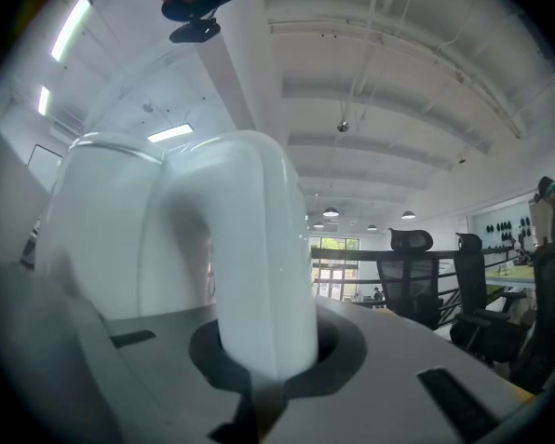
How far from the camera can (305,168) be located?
4655 mm

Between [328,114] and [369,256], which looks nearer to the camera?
[369,256]

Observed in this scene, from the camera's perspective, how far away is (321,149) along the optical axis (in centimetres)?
356.8

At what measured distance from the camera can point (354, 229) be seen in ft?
20.439

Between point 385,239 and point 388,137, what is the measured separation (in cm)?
509.4

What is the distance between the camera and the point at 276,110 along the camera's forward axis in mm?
2446

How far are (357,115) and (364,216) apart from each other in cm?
467.6

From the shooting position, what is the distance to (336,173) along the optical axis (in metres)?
4.527

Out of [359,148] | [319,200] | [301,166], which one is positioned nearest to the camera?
[359,148]

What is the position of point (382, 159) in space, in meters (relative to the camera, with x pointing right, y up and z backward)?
(3.155, 1.900, -3.384)

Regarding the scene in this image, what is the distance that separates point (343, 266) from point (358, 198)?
345.8 centimetres

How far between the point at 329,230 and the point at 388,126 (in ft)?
16.461

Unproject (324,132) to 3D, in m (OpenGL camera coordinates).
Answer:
(1.165, 2.259, -3.046)

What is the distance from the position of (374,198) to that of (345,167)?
2382 mm

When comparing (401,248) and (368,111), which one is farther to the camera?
(368,111)

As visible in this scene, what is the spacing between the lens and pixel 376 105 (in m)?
1.764

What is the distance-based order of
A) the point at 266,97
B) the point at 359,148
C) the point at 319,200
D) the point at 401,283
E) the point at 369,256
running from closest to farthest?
the point at 401,283, the point at 369,256, the point at 266,97, the point at 359,148, the point at 319,200

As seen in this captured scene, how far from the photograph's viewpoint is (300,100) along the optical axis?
2.227 meters

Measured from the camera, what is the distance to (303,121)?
2.807 m

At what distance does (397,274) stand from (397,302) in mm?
167

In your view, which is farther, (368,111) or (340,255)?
(368,111)

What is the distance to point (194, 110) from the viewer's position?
2.396m

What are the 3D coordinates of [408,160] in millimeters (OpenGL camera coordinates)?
(3978, 1890, -3060)
